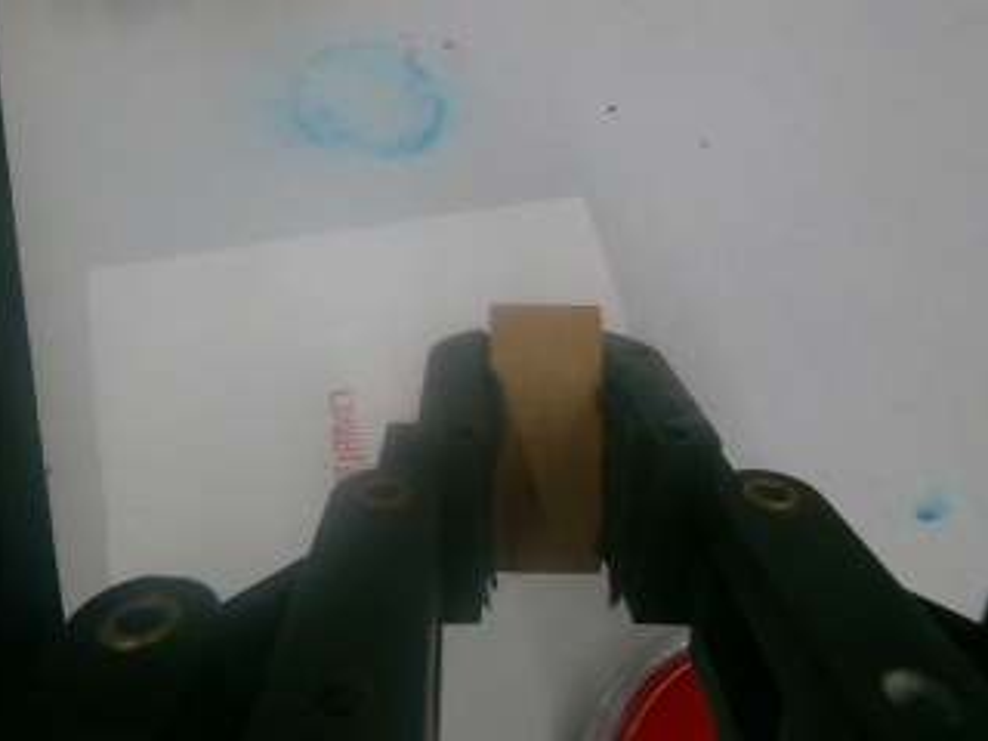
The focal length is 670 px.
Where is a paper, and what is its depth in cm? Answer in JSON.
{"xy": [263, 341], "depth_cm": 18.2}
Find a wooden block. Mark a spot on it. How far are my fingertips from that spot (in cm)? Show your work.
Where the fingertips would meet: pixel (536, 409), depth ≈ 11.2 cm
Wooden block: pixel (544, 338), depth ≈ 9.5 cm
Ahead = object depth - fingertip depth = 9.5 - 11.2 = -1.7 cm
Right of the fingertips ≈ 0.0 cm
Down from the fingertips ≈ -1.1 cm
Straight-line distance = sqrt(ahead^2 + right^2 + down^2) = sqrt((-1.7)^2 + 0.0^2 + (-1.1)^2) = 2.0 cm
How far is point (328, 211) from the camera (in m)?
0.198
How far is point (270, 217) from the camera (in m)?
0.195
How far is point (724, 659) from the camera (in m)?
0.070
